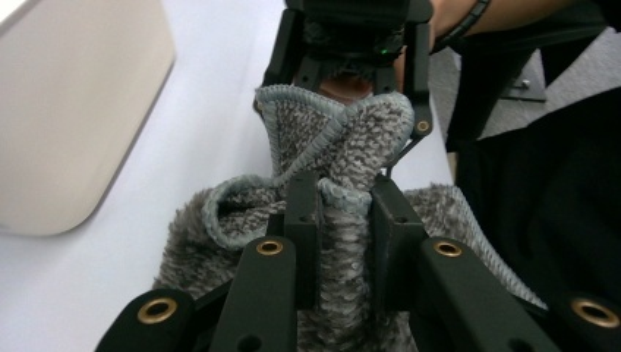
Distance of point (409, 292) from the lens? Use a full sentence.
Point (409, 292) is at a depth of 7.9 centimetres.

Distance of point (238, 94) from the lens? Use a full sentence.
Point (238, 94) is at a depth of 34.5 centimetres.

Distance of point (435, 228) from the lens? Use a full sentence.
Point (435, 228) is at a depth of 10.2 centimetres.

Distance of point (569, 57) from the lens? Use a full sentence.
Point (569, 57) is at a depth of 91.0 centimetres.

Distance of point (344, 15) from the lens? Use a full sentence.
Point (344, 15) is at a depth of 15.3 centimetres.

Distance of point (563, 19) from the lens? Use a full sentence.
Point (563, 19) is at a depth of 39.8 centimetres.

